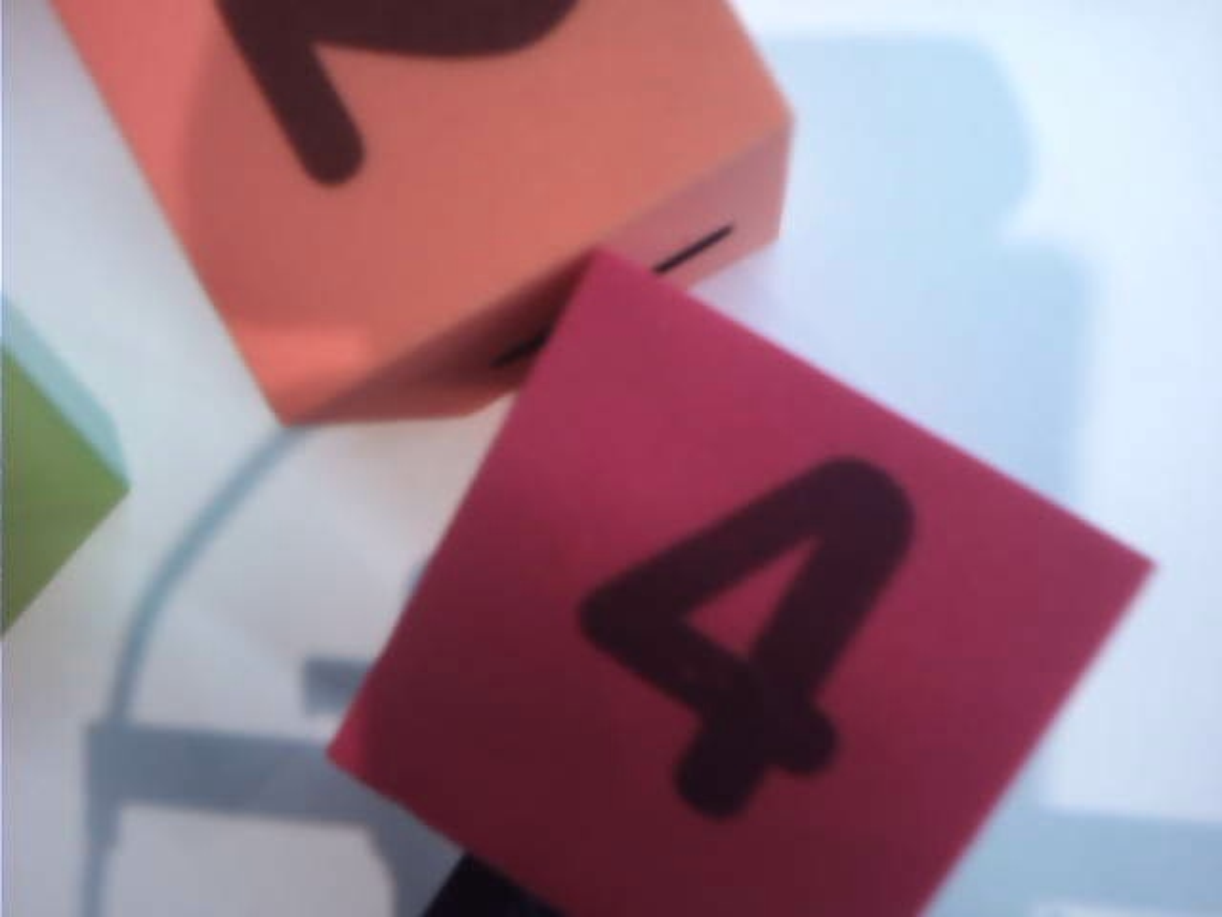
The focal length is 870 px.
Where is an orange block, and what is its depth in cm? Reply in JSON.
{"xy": [388, 180], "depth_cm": 7.3}
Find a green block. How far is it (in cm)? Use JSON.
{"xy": [65, 482], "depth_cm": 12.3}
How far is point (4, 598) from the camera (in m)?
0.130
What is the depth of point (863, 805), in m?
0.069
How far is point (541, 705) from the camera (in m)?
0.072
